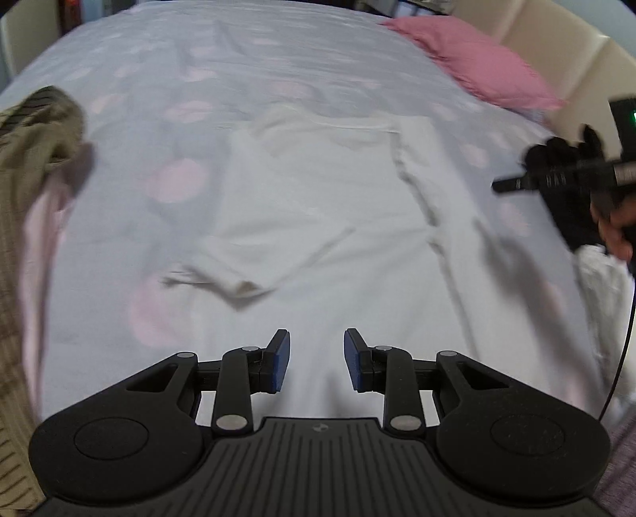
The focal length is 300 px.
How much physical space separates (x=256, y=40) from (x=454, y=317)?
29.87 inches

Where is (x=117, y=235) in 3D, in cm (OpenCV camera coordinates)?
(-21.1, -3.2, 25.9)

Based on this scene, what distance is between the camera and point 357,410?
0.230 meters

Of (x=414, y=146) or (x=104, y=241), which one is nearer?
(x=104, y=241)

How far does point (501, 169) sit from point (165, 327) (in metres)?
0.621

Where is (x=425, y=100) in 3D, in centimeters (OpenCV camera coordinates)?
(23.9, -37.4, 56.8)

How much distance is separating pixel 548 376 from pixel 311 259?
348 millimetres

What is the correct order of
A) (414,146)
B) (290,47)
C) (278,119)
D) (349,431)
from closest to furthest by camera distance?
(349,431) → (278,119) → (414,146) → (290,47)

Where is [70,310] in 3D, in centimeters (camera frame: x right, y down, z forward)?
(-24.0, 4.4, 20.9)

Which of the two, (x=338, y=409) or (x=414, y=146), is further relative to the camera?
(x=414, y=146)

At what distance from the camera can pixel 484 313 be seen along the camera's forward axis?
311 millimetres

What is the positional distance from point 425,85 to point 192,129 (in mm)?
587

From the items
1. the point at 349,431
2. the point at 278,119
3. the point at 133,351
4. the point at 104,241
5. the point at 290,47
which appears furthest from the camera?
the point at 290,47

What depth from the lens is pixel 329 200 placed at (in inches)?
13.31

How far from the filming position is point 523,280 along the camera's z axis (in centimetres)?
35.5

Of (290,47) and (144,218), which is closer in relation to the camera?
(144,218)

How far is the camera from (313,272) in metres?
0.287

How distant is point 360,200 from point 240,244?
0.153 meters

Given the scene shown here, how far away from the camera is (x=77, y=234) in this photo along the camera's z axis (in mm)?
246

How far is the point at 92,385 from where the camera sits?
7.35 inches

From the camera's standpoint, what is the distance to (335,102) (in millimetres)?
466

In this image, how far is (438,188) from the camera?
0.401 metres

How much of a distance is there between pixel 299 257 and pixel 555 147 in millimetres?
571
